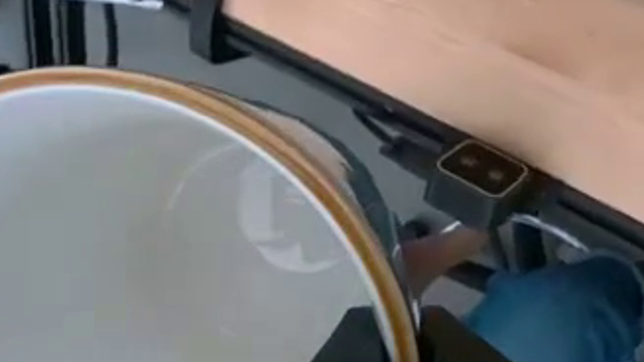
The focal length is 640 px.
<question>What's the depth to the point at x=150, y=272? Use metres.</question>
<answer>Approx. 0.133 m.</answer>
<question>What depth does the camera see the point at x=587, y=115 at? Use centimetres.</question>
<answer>Approx. 34.9 cm.</answer>
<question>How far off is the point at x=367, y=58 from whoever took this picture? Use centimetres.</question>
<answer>Approx. 43.1 cm.</answer>
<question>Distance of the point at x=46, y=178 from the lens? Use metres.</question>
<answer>Approx. 0.113 m.</answer>
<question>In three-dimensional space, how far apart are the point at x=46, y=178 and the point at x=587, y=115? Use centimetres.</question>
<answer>Approx. 30.8 cm.</answer>
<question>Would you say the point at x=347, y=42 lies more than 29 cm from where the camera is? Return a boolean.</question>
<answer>True</answer>
